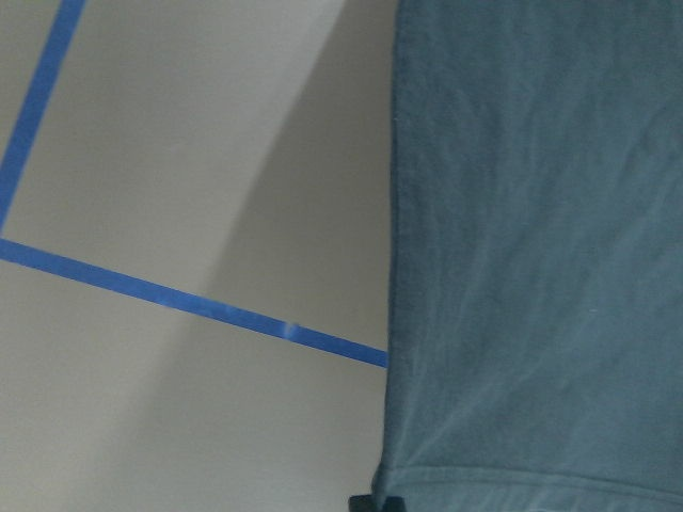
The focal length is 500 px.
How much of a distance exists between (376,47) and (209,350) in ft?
0.65

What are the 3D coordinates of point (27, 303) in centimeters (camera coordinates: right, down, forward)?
(-16.0, 2.3, 25.1)

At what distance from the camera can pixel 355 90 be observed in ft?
0.94

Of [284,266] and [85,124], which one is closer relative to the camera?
[85,124]

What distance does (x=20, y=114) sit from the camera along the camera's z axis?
24.0 cm

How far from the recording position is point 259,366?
0.29 meters

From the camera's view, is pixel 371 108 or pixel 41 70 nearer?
pixel 41 70

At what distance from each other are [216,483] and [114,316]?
0.12 metres

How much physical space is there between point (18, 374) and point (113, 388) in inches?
1.82

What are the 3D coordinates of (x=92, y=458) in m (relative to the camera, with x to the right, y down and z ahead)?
(-0.137, 0.109, 0.271)

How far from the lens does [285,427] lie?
0.30m

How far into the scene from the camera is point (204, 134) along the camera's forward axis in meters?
0.27

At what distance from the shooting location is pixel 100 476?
0.896 ft

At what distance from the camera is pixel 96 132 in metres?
0.25

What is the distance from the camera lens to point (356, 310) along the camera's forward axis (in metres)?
0.30

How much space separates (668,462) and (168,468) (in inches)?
12.19

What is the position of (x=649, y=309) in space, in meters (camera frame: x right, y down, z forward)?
(0.187, 0.031, 0.302)

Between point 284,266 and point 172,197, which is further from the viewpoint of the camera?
point 284,266

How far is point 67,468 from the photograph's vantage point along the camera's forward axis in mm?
268

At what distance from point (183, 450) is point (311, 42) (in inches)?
9.56
